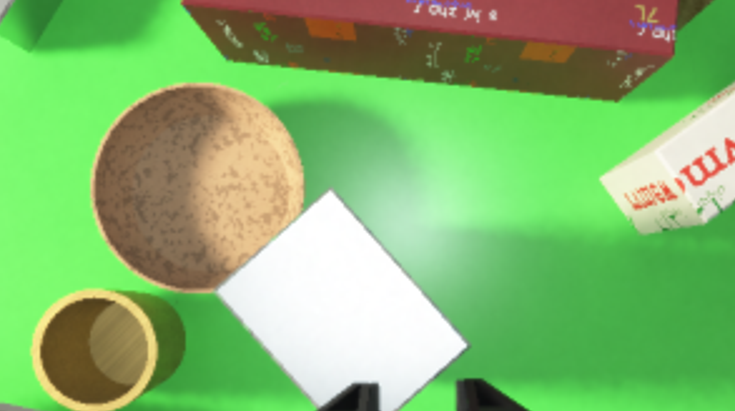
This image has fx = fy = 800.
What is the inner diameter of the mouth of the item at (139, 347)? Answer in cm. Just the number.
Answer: 3
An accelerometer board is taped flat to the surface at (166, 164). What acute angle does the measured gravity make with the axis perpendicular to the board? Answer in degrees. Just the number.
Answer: 0
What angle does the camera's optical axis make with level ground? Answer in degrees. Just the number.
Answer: 84
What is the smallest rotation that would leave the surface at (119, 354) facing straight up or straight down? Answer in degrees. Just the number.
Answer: 0
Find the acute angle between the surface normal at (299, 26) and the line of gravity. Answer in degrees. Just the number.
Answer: 89
